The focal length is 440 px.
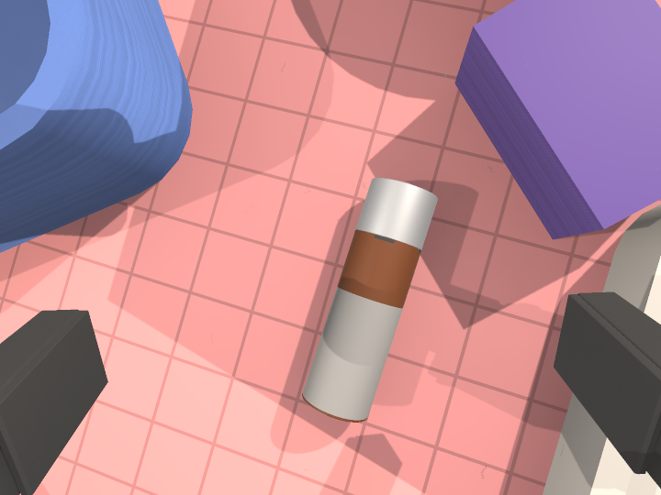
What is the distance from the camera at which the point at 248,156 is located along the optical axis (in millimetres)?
153

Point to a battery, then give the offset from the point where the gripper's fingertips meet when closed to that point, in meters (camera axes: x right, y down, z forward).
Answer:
[369,299], offset (0.011, -0.004, 0.037)

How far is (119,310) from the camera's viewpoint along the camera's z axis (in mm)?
157

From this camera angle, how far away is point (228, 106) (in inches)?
6.12

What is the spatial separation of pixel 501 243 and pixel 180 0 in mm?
143

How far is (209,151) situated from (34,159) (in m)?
0.056

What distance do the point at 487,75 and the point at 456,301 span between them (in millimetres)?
67

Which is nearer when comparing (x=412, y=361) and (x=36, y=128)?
(x=36, y=128)

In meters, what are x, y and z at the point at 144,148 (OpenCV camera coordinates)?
(-0.058, -0.031, 0.138)

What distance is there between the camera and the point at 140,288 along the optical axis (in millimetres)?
156

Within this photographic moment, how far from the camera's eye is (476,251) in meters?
0.141

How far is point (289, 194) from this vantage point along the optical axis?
5.93 inches

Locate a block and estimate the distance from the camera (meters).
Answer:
(572, 105), 0.106 meters

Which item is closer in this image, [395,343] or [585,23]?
[585,23]

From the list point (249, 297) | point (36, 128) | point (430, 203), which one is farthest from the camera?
point (249, 297)

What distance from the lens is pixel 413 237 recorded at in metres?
0.126

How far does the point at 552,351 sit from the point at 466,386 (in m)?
0.028

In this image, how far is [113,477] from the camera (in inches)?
6.06

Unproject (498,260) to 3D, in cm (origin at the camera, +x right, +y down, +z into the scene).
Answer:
(5.4, 0.4, 14.0)
